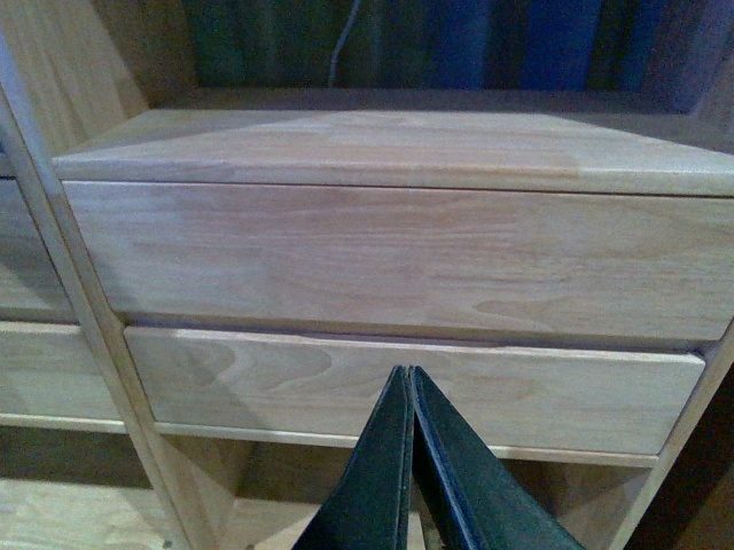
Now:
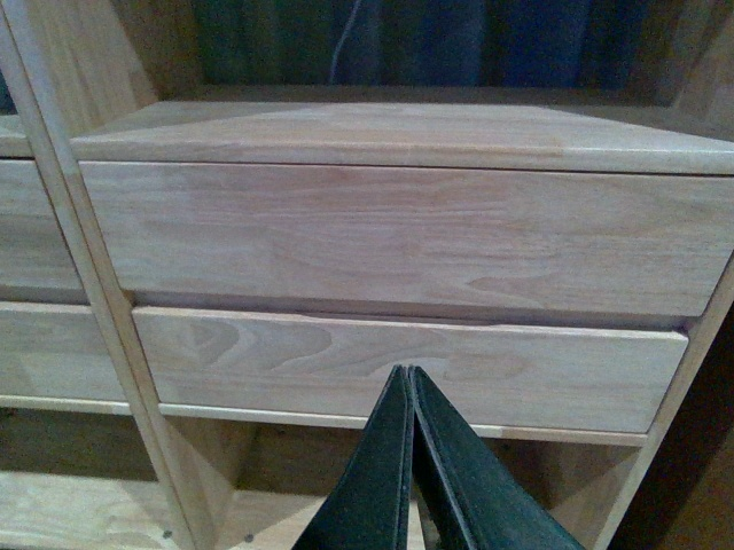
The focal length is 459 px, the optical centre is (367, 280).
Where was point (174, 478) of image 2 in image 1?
[172, 494]
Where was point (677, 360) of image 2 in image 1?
[692, 383]
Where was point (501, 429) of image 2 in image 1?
[507, 449]
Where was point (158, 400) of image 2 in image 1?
[154, 419]
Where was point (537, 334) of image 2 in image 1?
[546, 357]
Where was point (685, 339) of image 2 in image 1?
[701, 363]
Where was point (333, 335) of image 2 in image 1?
[333, 356]
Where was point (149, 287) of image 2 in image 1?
[141, 308]
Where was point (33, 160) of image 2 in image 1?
[15, 180]
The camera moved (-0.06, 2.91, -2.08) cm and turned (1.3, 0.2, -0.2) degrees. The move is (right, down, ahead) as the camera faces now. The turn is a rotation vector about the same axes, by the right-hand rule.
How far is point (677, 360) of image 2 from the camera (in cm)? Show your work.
Same point in image 1: (692, 383)
Lens distortion: small
Corrected for the turn = (692, 383) rotated by (-1.3, -0.2, 0.2) degrees = (691, 395)
Disparity in y = 395 − 360 = 35 px
Pixels from centre = 395 − 280 = 115 px
Depth = (focal length × move down − pixels from centre × move ahead) ÷ disparity = (459 × 2.91 − 115 × (-2.08)) ÷ 35 = (1335.69 − (-239.2)) ÷ 35 = 1574.89 ÷ 35 = 45.0 cm
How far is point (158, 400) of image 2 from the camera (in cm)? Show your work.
Same point in image 1: (154, 419)
Lens distortion: small
Corrected for the turn = (154, 419) rotated by (-1.3, -0.2, 0.2) degrees = (150, 430)
Disparity in y = 430 − 400 = 30 px
Pixels from centre = 430 − 280 = 150 px
Depth = (focal length × move down − pixels from centre × move ahead) ÷ disparity = (459 × 2.91 − 150 × (-2.08)) ÷ 30 = (1335.69 − (-312)) ÷ 30 = 1647.69 ÷ 30 = 54.9 cm
